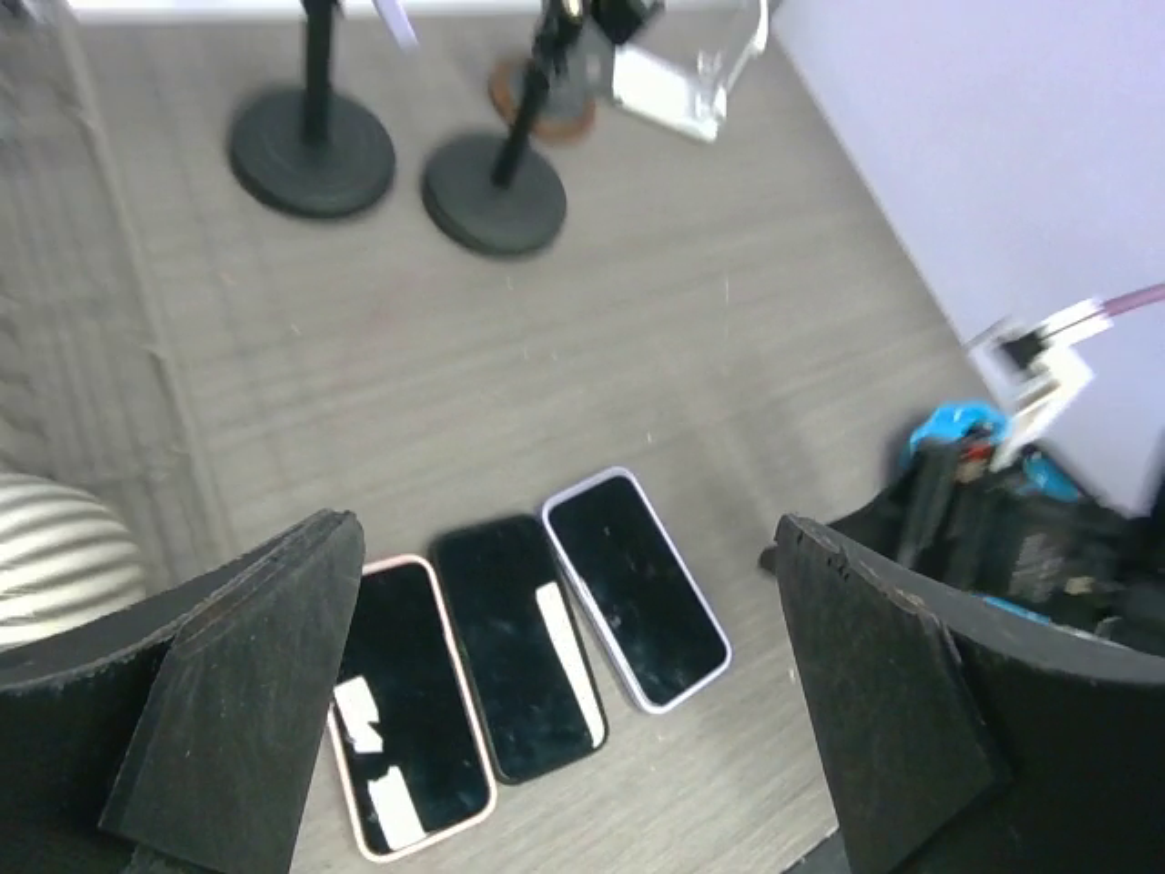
Prompt: The phone at (661,632): how long (cm)?
Response: Around 15.3 cm.

Prompt: camera to the phone at (661,632) distance pls
(in cm)
Response: Around 46.0 cm.

